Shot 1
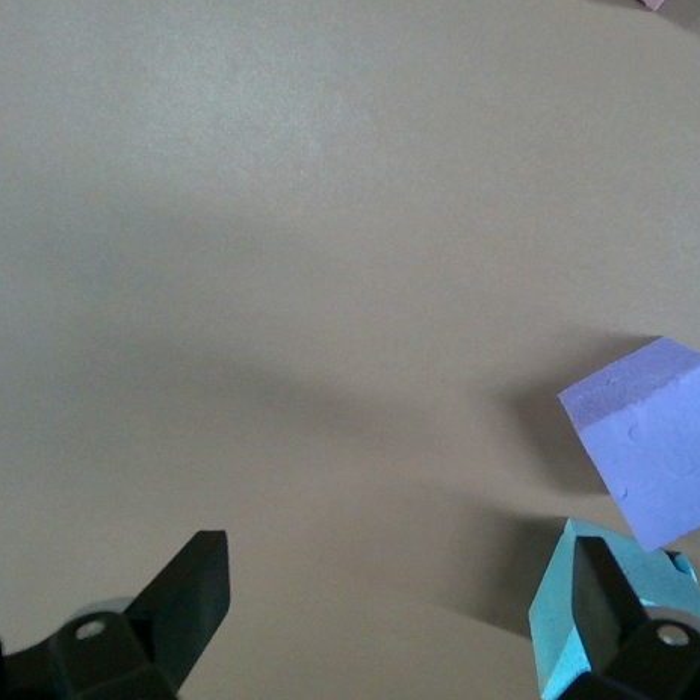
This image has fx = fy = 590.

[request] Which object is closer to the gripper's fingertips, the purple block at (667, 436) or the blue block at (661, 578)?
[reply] The purple block
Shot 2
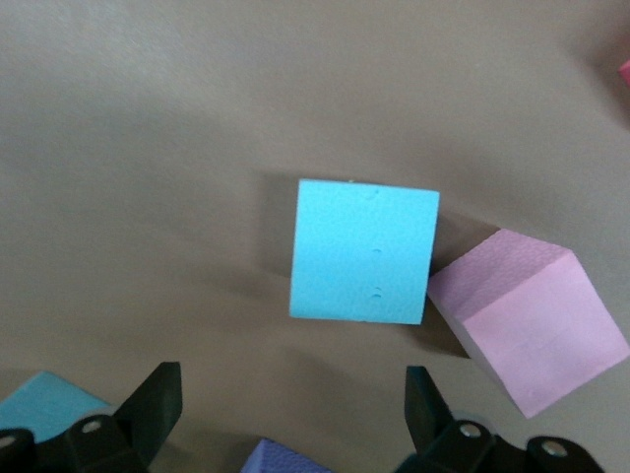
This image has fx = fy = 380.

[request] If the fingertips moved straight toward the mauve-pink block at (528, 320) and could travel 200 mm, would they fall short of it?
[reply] Nope
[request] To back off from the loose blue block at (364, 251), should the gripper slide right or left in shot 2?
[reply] Left
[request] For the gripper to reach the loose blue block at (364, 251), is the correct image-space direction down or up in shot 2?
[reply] Up
